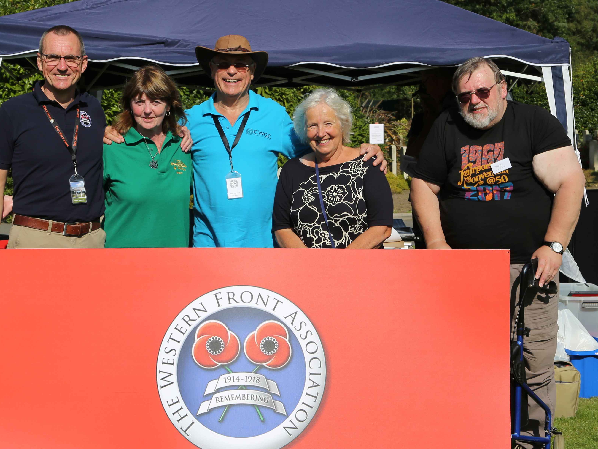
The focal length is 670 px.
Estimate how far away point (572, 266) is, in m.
5.21
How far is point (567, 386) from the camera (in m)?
4.03
